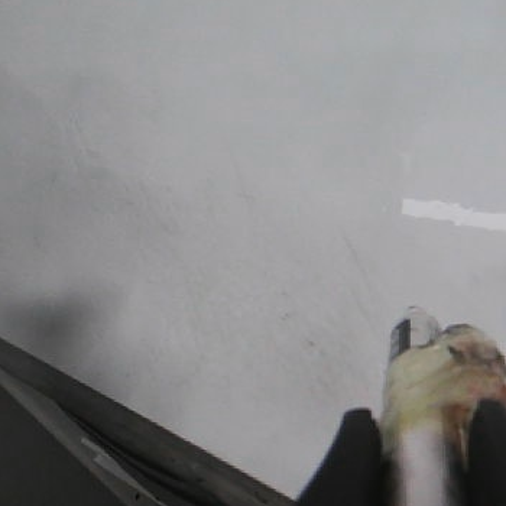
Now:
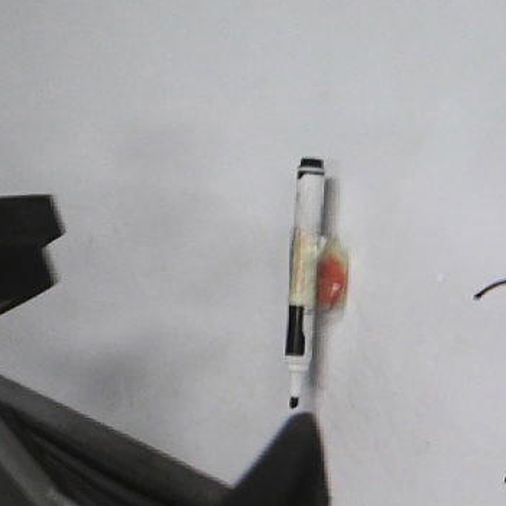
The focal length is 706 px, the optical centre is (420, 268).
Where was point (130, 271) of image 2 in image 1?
[100, 209]
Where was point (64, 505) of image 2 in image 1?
[99, 453]
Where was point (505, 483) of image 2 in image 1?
out of view
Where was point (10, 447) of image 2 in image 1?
[35, 401]
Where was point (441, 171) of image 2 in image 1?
[450, 58]
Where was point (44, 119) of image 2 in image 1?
[4, 37]
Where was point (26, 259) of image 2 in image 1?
moved
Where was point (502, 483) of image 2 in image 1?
out of view
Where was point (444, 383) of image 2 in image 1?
hidden
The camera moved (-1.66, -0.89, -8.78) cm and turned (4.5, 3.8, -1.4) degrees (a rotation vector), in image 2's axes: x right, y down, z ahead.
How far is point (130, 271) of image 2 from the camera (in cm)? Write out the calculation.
Match in image 1: (100, 209)
Lens distortion: small
Without the rotation = (100, 209) rotated by (-4.5, -3.8, 1.4) degrees = (44, 255)
Shift in x = 44 - 130 = -86 px
Pixels from centre = 44 - 420 = -376 px
Depth = (focal length * move right - pixels from centre * move ahead) / shift = (706 * (-1.66) - (-376) * (-8.78)) / (-86) = (-1171.96 - 3301.28) / (-86) = -4473.24 / (-86) = 52.0 cm
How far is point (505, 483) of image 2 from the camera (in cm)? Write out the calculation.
Match in image 1: out of view, so can't triangulate
Estimated depth ~ 34.6 cm
